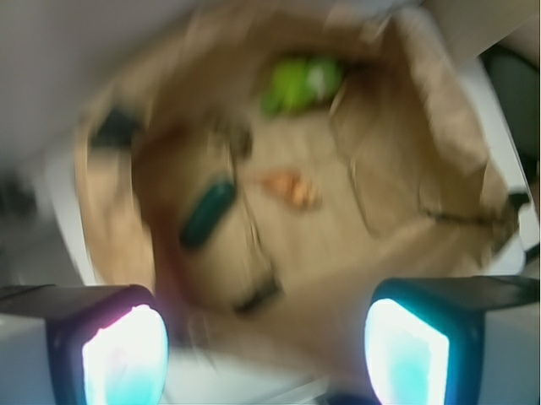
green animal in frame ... Y.
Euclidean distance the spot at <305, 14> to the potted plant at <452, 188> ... Not in the image.
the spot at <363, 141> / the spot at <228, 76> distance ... 13.6cm.
